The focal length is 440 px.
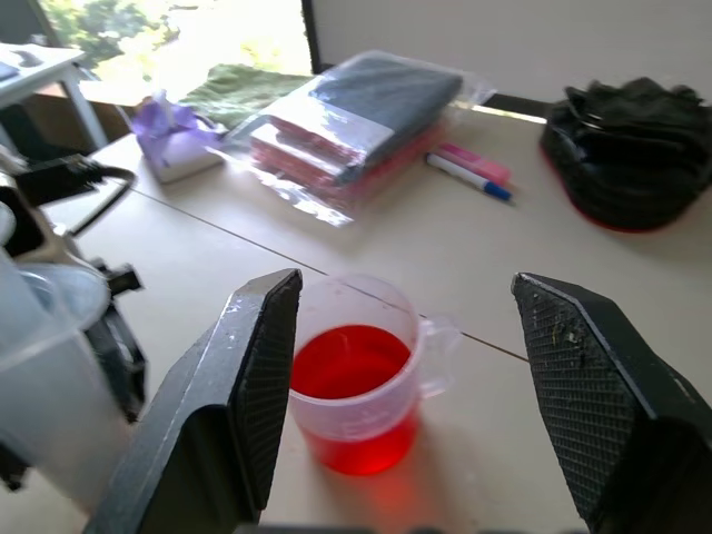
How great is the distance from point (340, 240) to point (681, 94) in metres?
0.371

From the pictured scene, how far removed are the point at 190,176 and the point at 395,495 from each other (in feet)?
1.490

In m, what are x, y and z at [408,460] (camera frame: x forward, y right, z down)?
(0.288, 0.037, 0.125)

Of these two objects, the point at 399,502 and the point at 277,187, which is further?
the point at 277,187

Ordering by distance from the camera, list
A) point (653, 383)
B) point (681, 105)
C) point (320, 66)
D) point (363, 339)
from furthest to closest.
1. point (320, 66)
2. point (681, 105)
3. point (363, 339)
4. point (653, 383)

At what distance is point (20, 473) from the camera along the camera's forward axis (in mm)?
130

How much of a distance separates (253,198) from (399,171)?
0.570 ft

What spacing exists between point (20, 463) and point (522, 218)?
0.432 meters

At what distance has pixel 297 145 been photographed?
506 mm

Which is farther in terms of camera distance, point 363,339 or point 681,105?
point 681,105

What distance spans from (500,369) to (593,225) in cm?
20.5

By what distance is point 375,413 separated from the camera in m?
0.223

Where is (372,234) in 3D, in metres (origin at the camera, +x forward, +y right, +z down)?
(0.453, 0.021, -0.035)

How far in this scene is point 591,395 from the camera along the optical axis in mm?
70

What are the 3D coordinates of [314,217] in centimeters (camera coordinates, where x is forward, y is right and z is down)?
(48.0, -4.0, -5.5)

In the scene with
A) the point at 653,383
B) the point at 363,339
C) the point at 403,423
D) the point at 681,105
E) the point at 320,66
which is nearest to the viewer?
the point at 653,383

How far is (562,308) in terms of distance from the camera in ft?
0.267

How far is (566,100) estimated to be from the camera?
47.6cm

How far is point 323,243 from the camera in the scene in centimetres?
45.0

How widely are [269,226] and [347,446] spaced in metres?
0.287

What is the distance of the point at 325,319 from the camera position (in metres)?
0.283

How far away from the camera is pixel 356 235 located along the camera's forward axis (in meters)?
0.454

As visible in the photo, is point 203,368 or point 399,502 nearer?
point 203,368
